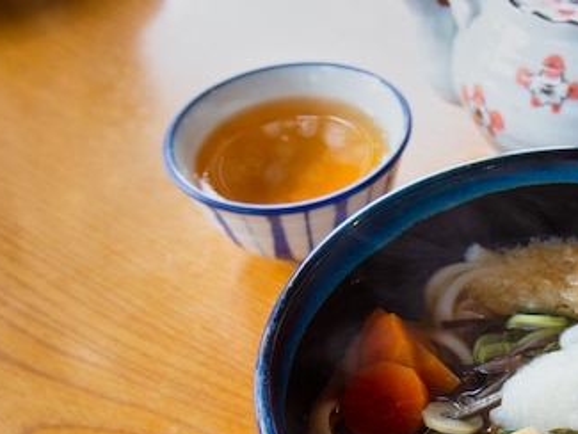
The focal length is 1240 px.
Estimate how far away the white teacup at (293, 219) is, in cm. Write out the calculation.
Endpoints: (161, 145), (407, 145)
True span ≈ 11.7 cm
Span in pixels = 407 - 161 = 246 px
Distance = focal length * true span / span in pixels = 1240 * 11.7 / 246 = 59.0 cm
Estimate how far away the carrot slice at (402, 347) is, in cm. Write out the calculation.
Endpoints: (349, 354), (458, 382)
True span ≈ 4.4 cm
Span in pixels = sqrt((458 - 349)^2 + (382 - 354)^2) = 113 px
Distance = focal length * true span / span in pixels = 1240 * 4.4 / 113 = 48.3 cm
